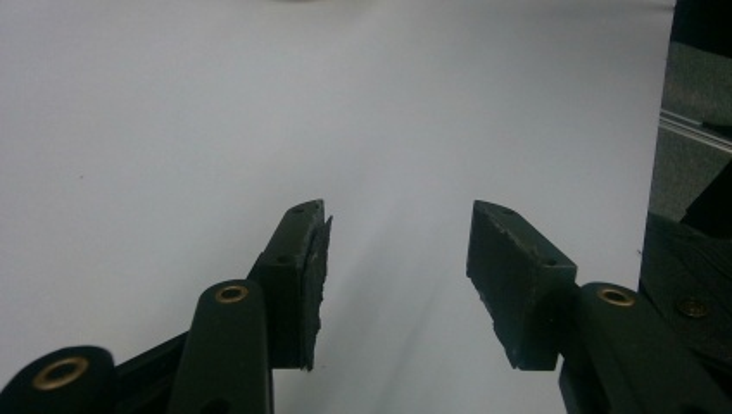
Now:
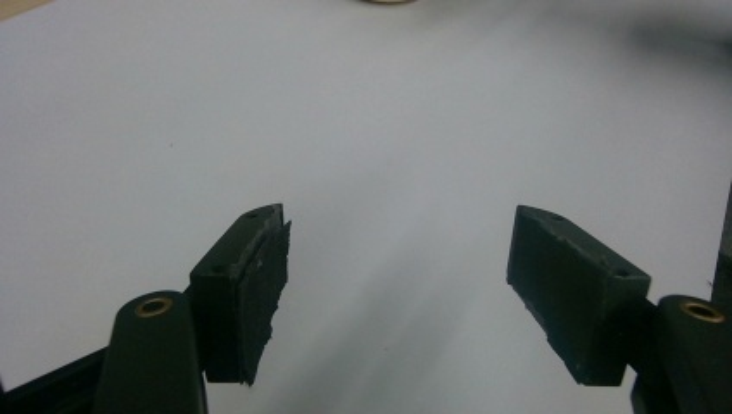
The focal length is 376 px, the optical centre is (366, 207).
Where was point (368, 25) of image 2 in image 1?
[289, 25]
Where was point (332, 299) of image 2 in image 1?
hidden
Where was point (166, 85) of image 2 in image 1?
[72, 113]
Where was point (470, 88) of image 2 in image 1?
[397, 83]
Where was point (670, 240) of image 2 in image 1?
[600, 217]
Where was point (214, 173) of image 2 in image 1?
[131, 205]
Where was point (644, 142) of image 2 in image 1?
[572, 119]
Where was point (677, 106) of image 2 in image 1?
[601, 79]
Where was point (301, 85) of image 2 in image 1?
[220, 98]
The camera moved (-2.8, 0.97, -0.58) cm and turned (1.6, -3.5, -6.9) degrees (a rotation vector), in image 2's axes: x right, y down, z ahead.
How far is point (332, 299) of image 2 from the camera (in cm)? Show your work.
In image 1: hidden, so can't triangulate
Estimated depth ≈ 18.5 cm
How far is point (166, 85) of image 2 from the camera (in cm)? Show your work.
In image 1: (72, 113)
Lens distortion: small
With the camera's turn undone = (72, 113) rotated by (-1.6, 3.5, 6.9) degrees = (121, 96)
Disparity in x = 121 - 166 = -45 px
Pixels from centre = 121 - 366 = -245 px
Depth = (focal length × move right - pixels from centre × move ahead) / disparity = (376 × (-2.8) - (-245) × (-0.58)) / (-45) = (-1052.8 - 142.1) / (-45) = -1194.9 / (-45) = 26.6 cm
